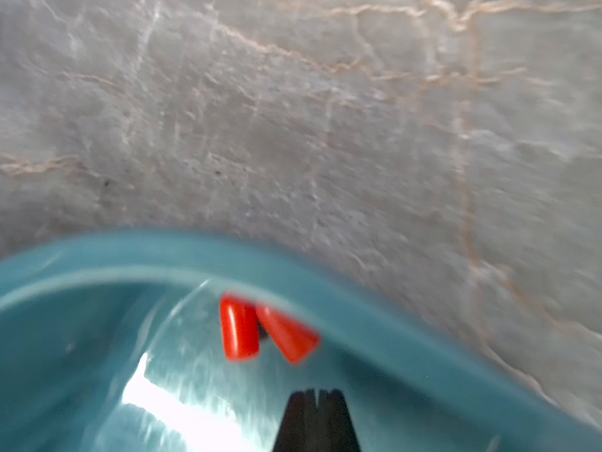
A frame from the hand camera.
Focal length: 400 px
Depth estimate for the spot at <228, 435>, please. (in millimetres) 117
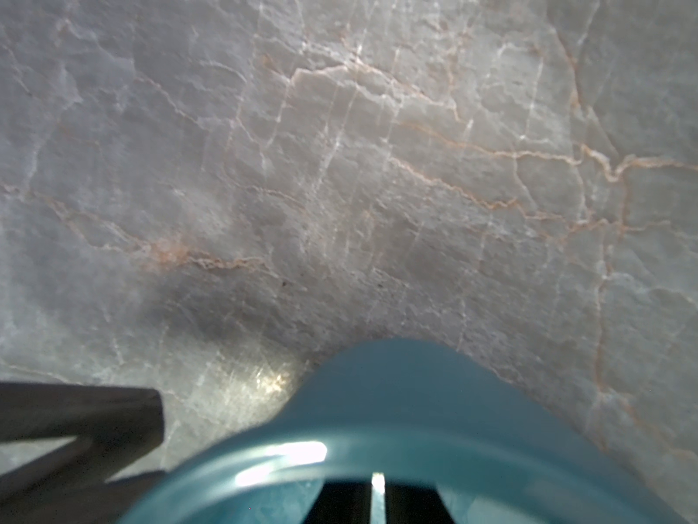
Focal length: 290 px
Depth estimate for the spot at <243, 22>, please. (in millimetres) 100
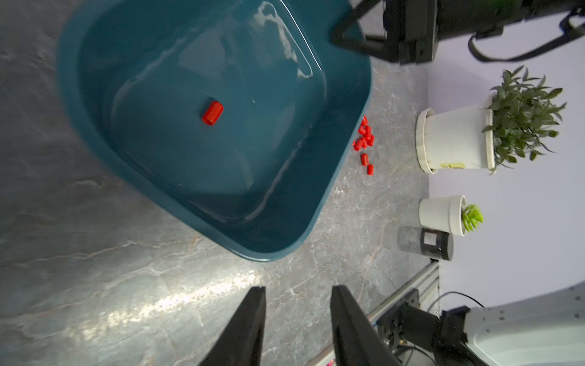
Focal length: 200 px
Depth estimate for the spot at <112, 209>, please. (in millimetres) 131
